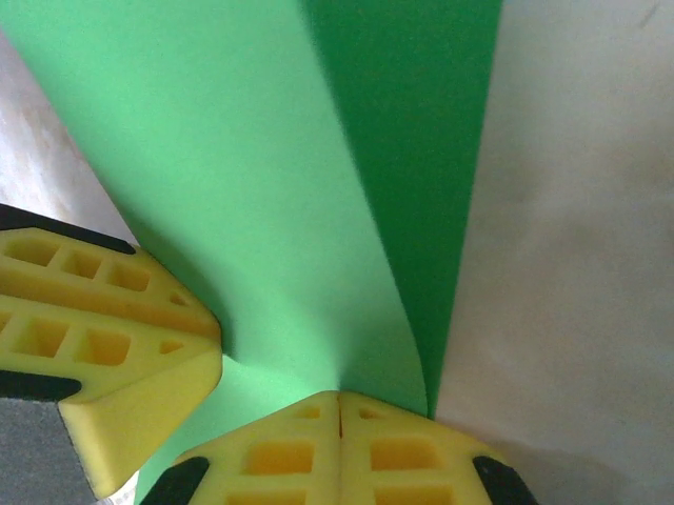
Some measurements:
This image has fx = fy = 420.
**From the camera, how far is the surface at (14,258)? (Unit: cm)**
about 10.1 centimeters

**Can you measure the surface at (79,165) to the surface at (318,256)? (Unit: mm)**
about 111 millimeters

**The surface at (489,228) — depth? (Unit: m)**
about 0.059 meters

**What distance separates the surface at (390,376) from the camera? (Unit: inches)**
about 3.2 inches

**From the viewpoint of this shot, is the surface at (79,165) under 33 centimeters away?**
yes

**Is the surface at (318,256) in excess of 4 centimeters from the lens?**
yes

